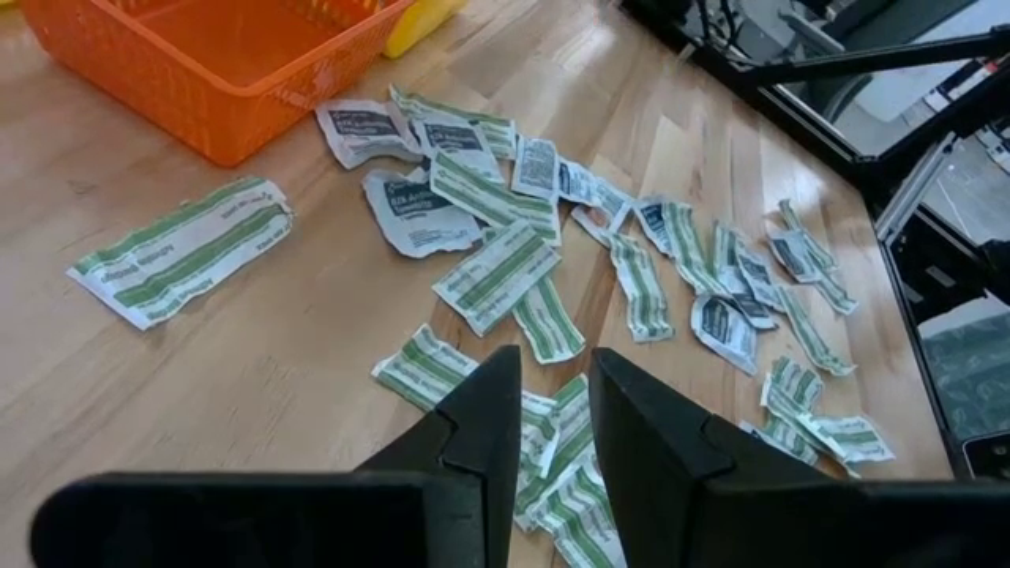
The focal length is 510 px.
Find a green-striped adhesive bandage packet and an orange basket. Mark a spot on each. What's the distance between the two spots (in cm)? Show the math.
Green-striped adhesive bandage packet: pixel (145, 275), depth ≈ 19.2 cm
Orange basket: pixel (163, 57), depth ≈ 18.3 cm
Gap across the image ≈ 8.0 cm
Depth gap = 19.2 − 18.3 = 0.9 cm
Distance = √(gap across the image² + depth gap²) = √(8.0² + 0.9²) = 8.1 cm
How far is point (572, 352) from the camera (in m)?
0.269
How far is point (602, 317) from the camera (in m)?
0.300
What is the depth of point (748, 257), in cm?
42.1
